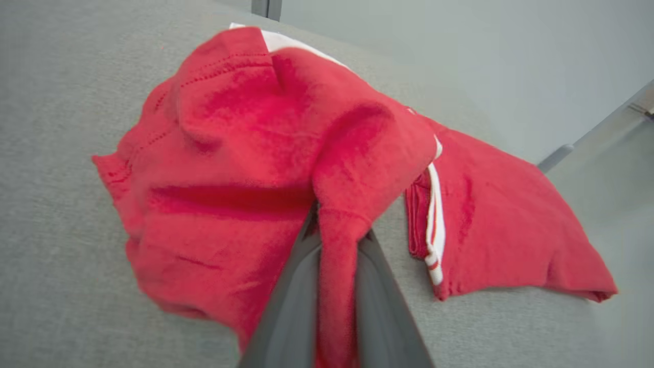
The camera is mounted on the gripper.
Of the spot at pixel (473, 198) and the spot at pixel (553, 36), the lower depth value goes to the spot at pixel (473, 198).
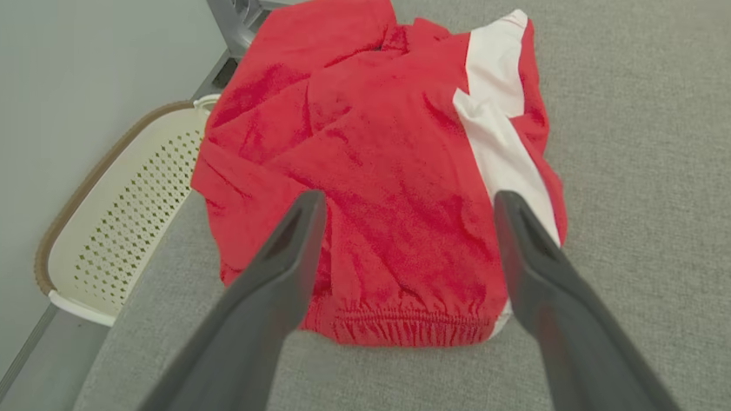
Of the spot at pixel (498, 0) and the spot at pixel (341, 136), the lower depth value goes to the spot at pixel (341, 136).
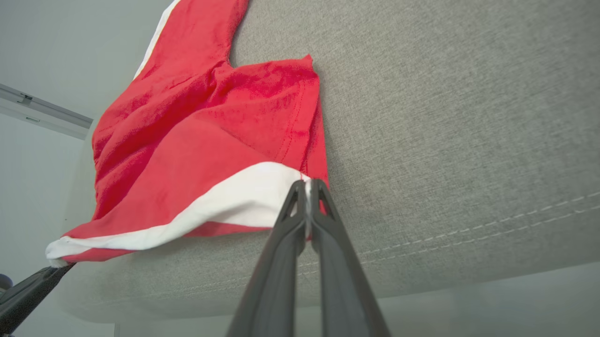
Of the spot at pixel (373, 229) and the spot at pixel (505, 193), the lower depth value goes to the spot at pixel (505, 193).
